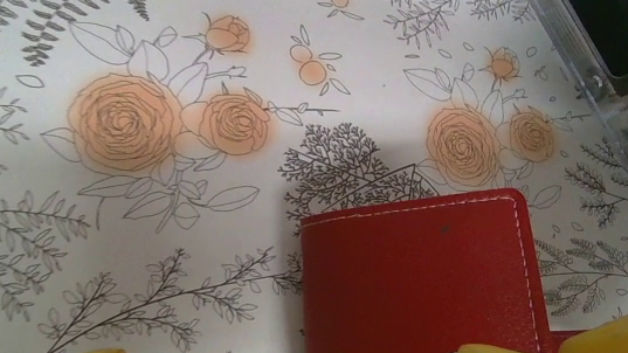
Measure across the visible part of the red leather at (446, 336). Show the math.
Physical size ≈ 7.4 cm
Edge pixels: (307, 344), (548, 331)
Size in pixels = √((548 − 307)² + (344 − 331)²) = 241 px
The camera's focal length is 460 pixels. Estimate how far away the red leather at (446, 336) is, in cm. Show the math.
Depth = focal length × physical size ÷ size in pixels = 460 × 7.4 ÷ 241 = 14.1 cm
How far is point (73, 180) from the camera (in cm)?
15.9
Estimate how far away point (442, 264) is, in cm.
13.8
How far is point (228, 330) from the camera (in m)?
0.16
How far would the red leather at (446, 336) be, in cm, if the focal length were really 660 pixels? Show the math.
Depth = focal length × physical size ÷ size in pixels = 660 × 7.4 ÷ 241 = 20.3 cm
